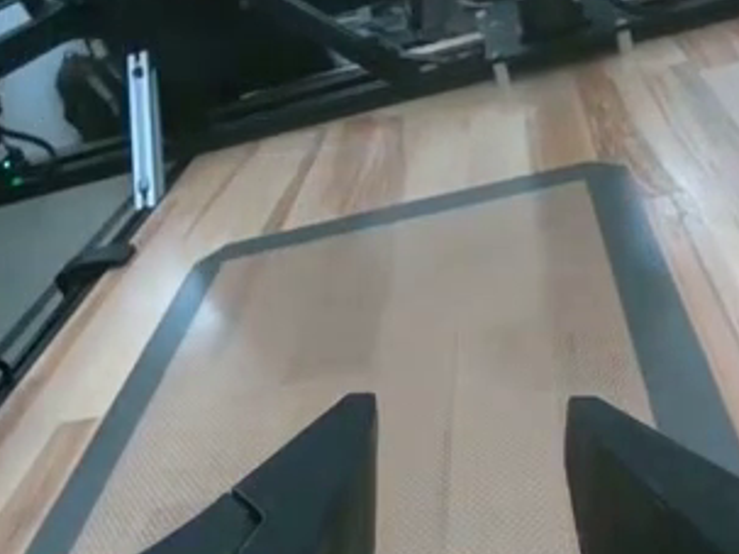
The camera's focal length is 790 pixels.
How far is the point at 647,377 from me, looking through this camera?
[1] 6.7 centimetres [2] 69.8 centimetres [3] 32.0 centimetres [4] 14.7 centimetres
[3]
Please report the distance between the lens and the point at 552,71.
[1] 313.8 centimetres [2] 189.2 centimetres [3] 114.1 centimetres [4] 68.8 centimetres
[4]
For the point at 203,259 and the point at 493,430, how much farther from the camera is the first?
[1] 39.2 centimetres [2] 24.0 centimetres
[2]
Of the two, the point at 652,413 and the point at 352,140, which one is farther back?
[1] the point at 652,413 [2] the point at 352,140
[2]
